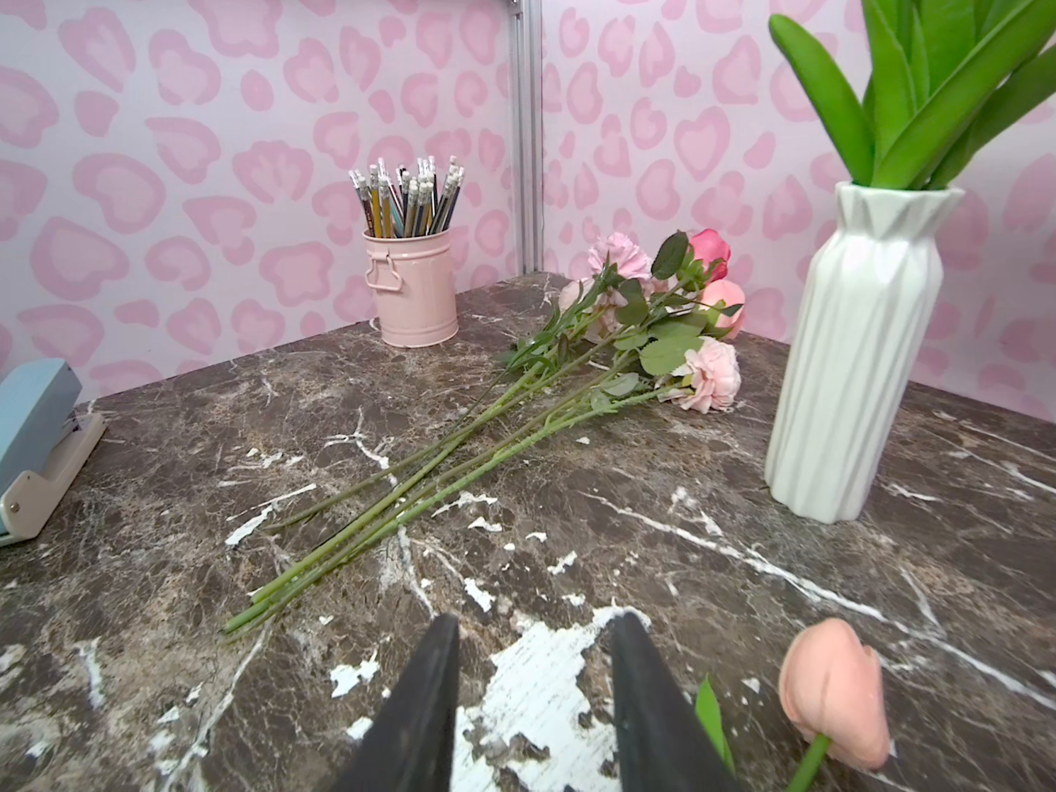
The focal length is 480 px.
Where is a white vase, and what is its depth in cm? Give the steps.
Pixel: (873, 282)
Edge pixels: (798, 515), (902, 191)
Apparent span = √((902 - 798)² + (515 - 191)²) = 340 px
True span ≈ 17.9 cm
Distance from the camera = focal length · true span / apparent span = 480 · 17.9 / 340 = 25.3 cm
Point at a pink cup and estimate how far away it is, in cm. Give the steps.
Pixel: (410, 276)
Edge pixels: (407, 238), (414, 346)
Apparent span = √((414 - 407)² + (346 - 238)²) = 108 px
True span ≈ 11.1 cm
Distance from the camera = focal length · true span / apparent span = 480 · 11.1 / 108 = 49.3 cm
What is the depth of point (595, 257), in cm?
49.4
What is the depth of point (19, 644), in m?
0.24
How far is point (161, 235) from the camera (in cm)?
51.8
